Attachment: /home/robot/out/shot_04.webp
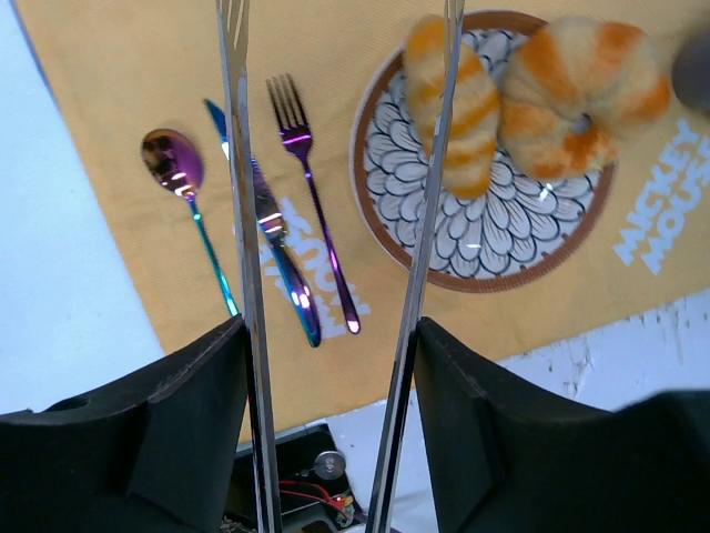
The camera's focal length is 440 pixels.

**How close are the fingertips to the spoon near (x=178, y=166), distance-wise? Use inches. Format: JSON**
{"estimate_in": 9.0}

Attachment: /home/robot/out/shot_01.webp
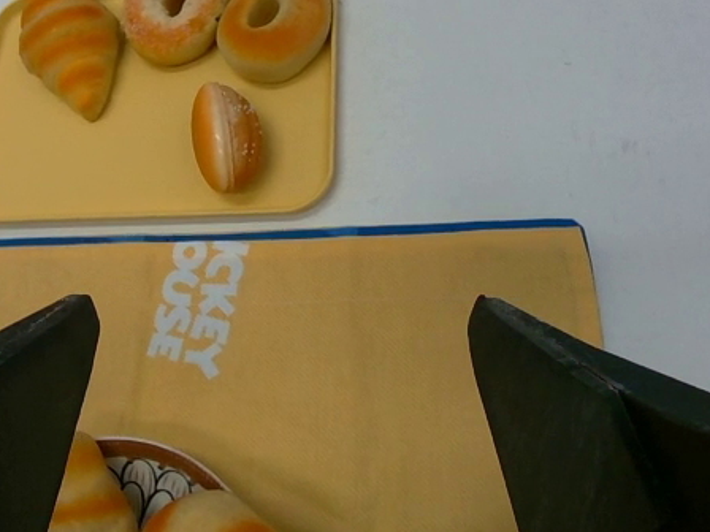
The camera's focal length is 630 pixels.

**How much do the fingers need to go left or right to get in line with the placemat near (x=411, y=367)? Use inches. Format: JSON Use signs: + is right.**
{"right_in": 3.2}

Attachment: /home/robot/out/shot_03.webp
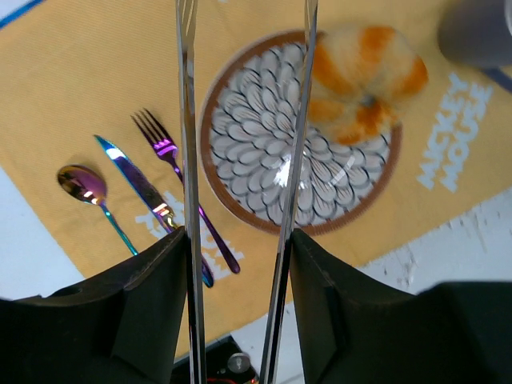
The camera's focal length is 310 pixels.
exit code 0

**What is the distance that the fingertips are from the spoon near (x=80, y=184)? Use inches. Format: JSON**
{"estimate_in": 9.7}

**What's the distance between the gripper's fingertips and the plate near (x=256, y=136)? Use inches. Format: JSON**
{"estimate_in": 8.0}

